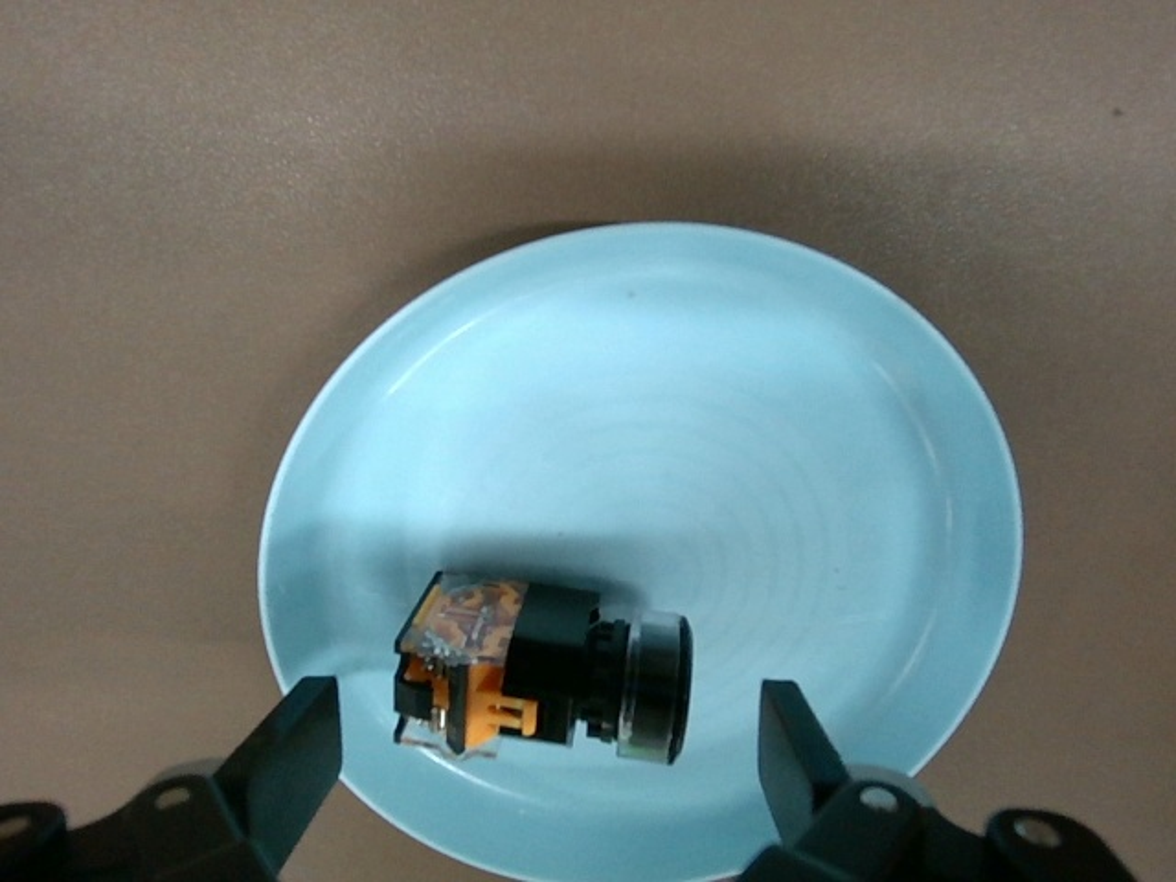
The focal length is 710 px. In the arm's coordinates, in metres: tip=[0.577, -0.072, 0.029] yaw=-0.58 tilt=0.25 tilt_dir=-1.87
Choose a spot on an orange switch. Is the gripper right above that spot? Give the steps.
Orange switch: pixel (544, 667)
Going straight down, the gripper lands at: (549, 718)
Offset right in the image ≈ 0.000 m
Offset up in the image ≈ 0.013 m
Image right, in the arm's axes = (cos(yaw), sin(yaw)) = (cos(-0.58), sin(-0.58)) = (0.836, -0.548)
Image up, in the arm's axes = (-sin(yaw), cos(yaw)) = (0.548, 0.836)
Move = offset right * image right + offset up * image up = 0.000 * (0.836, -0.548) + 0.013 * (0.548, 0.836) = (0.007, 0.011) m
Goal = tip + move = (0.577, -0.072) + (0.007, 0.011) = (0.584, -0.061) m
Length of the move = sqrt(0.007^2 + 0.011^2) = 0.013 m
Lined up (within 0.02 m)? 0.013 < 0.02, so yes
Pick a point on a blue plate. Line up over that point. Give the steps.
Blue plate: pixel (735, 423)
Going straight down, the gripper lands at: (549, 718)
Offset right in the image ≈ 0.049 m
Offset up in the image ≈ 0.060 m
Image right, in the arm's axes = (cos(yaw), sin(yaw)) = (cos(-0.58), sin(-0.58)) = (0.836, -0.548)
Image up, in the arm's axes = (-sin(yaw), cos(yaw)) = (0.548, 0.836)
Move = offset right * image right + offset up * image up = 0.049 * (0.836, -0.548) + 0.060 * (0.548, 0.836) = (0.074, 0.023) m
Goal = tip + move = (0.577, -0.072) + (0.074, 0.023) = (0.651, -0.049) m
Length of the move = sqrt(0.074^2 + 0.023^2) = 0.077 m
Lined up before moving (within 0.02 m)? 0.077 >= 0.02, so no
